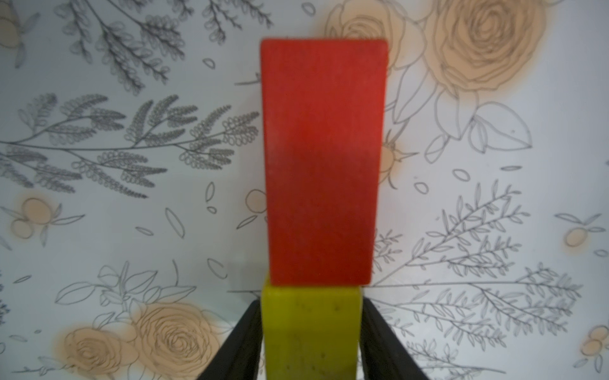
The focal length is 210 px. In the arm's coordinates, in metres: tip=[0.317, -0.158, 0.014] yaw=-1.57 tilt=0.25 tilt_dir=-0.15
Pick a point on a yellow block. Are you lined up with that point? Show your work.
Yellow block: at (311, 318)
Spot straight below the gripper: (307, 309)
Error right in the image ≈ 0.000 m
Error up in the image ≈ 0.019 m (measured parallel to the ground, though from here the point appears below the landing spot)
Image right, in the arm's axes = (cos(yaw), sin(yaw)) = (cos(-1.57), sin(-1.57)) = (0.001, -1.000)
Image up, in the arm's axes = (-sin(yaw), cos(yaw)) = (1.000, 0.001)
Move = error right × image right + error up × image up = 0.000 × (0.001, -1.000) + 0.019 × (1.000, 0.001) = (0.019, 0.000) m
Target = tip + move = (0.317, -0.158) + (0.019, 0.000) = (0.336, -0.158) m
Length of the move = √(0.019² + 0.000²) = 0.019 m
Lined up (within 0.02 m)? 0.019 < 0.02, so yes
